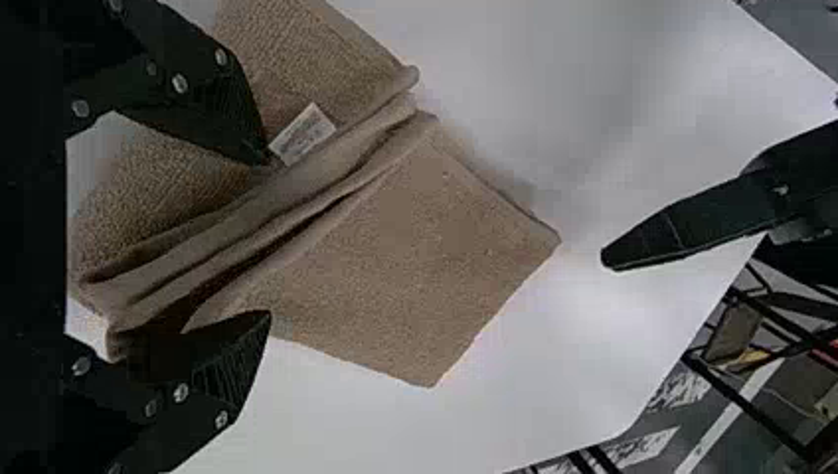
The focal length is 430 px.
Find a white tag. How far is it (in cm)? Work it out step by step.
Location: (303, 133)
Edges: (277, 157), (325, 115)
Size in the image = √((325 - 277)² + (157 - 115)²) = 64 px
Physical size ≈ 3.5 cm
Distance from the camera = focal length · physical size / size in the image = 430 · 3.5 / 64 = 23.5 cm
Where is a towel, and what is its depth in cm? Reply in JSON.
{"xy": [425, 257], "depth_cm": 31.3}
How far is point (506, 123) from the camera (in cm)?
30.8
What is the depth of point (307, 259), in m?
0.27
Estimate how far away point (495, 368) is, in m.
0.46
